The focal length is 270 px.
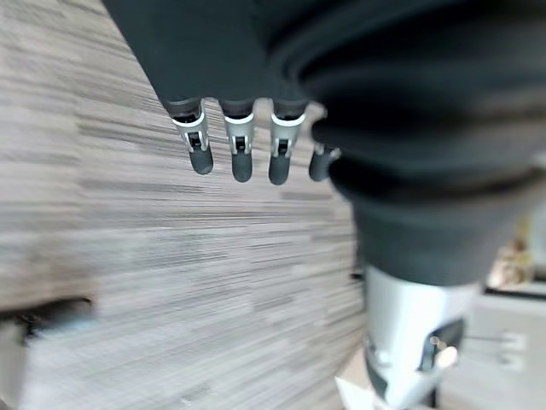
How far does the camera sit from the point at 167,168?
25.53 inches

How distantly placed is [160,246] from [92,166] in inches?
8.62

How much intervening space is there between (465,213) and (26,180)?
0.66m

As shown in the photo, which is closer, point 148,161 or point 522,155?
point 522,155

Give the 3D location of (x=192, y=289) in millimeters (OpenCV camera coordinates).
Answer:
(-222, 176, 688)

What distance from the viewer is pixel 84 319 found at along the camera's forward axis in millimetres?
536

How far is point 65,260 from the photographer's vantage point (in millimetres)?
517

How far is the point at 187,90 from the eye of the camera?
0.285 feet

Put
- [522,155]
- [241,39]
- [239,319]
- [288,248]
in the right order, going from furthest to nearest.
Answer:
1. [288,248]
2. [239,319]
3. [241,39]
4. [522,155]

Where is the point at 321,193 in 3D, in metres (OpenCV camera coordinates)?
(0.170, -0.110, 1.046)

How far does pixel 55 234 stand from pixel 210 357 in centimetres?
47.0

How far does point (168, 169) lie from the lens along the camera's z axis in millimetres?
649

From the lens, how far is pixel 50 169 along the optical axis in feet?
1.65

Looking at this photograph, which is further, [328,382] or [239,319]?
[328,382]

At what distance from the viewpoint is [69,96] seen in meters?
0.52

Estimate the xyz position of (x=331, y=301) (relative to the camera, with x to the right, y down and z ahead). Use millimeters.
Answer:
(214, 321, 1065)

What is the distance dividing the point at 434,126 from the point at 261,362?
2.990 feet

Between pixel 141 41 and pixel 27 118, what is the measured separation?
0.61 m

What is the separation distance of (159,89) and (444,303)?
11.5 centimetres

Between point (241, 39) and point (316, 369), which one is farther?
point (316, 369)

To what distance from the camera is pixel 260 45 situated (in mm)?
60

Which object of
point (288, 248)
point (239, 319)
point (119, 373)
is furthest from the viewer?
point (288, 248)

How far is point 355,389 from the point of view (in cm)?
103.5
